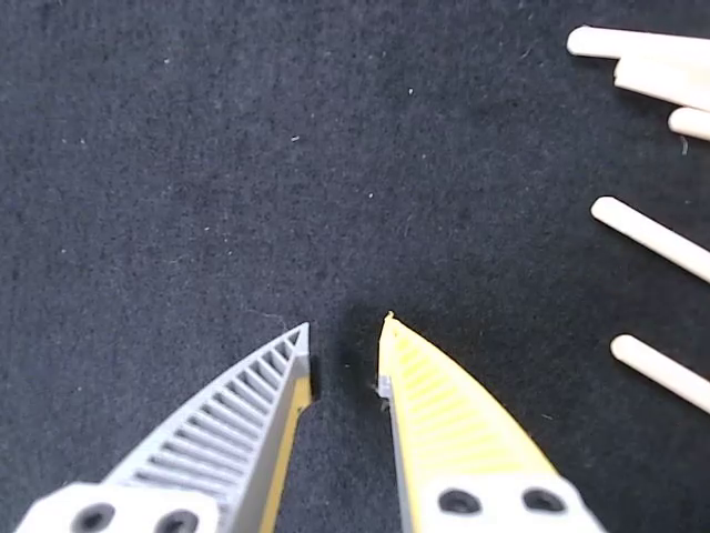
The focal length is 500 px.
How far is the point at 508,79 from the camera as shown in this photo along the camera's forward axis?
12.0 cm

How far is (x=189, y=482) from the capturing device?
7.7 cm

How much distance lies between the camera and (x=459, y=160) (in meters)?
0.122

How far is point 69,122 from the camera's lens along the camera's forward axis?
0.138m

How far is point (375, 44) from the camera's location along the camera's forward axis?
0.411 feet

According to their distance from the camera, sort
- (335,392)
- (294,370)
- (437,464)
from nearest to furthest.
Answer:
(437,464), (294,370), (335,392)

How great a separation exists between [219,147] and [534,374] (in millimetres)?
96

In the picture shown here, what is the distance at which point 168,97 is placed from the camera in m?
0.134

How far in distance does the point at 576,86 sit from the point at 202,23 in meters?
0.094

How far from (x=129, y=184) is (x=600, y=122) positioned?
119 millimetres

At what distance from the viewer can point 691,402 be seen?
11.3 cm

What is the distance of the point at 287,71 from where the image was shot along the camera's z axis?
12.9 cm

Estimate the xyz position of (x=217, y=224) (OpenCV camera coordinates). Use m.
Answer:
(-0.033, -0.009, 0.131)

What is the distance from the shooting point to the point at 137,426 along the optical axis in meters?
0.135

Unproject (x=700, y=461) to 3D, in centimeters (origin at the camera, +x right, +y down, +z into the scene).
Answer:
(8.1, 4.5, 11.3)

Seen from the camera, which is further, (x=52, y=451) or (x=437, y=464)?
(x=52, y=451)

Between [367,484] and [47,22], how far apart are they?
15.0 cm

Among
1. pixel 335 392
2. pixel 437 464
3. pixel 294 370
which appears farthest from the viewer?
pixel 335 392

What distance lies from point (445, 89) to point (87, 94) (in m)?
0.095

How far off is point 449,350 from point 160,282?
0.077m

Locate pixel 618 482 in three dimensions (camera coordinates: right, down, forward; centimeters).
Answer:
(6.3, 5.1, 11.6)

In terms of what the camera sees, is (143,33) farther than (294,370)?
Yes

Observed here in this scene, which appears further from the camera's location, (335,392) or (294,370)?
(335,392)
